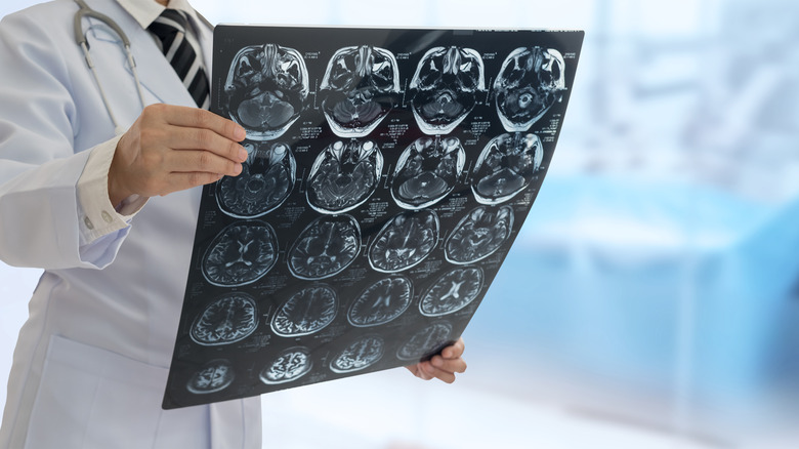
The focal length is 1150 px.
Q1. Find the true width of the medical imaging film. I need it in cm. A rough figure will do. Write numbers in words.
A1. Thirty-four centimetres

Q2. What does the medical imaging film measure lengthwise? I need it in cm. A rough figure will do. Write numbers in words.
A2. Forty-nine centimetres

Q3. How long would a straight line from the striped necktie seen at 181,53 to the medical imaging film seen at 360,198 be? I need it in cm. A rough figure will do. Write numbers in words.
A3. Thirty-three centimetres

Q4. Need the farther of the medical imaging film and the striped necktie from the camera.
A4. The striped necktie

